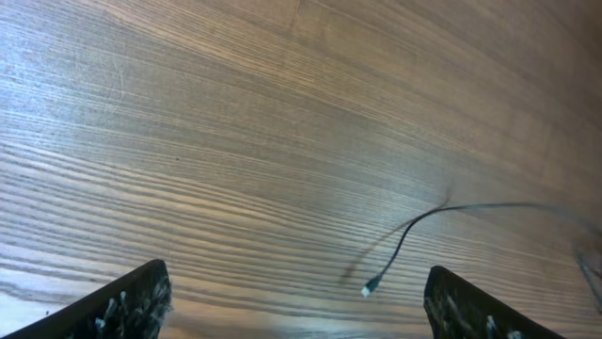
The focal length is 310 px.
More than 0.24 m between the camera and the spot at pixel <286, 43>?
Yes.
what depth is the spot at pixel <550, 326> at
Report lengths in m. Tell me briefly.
Along the camera's viewing axis, the spot at pixel <550, 326> is 0.530 m out.
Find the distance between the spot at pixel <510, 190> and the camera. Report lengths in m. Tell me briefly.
The spot at pixel <510, 190> appears at a camera distance of 0.477 m.
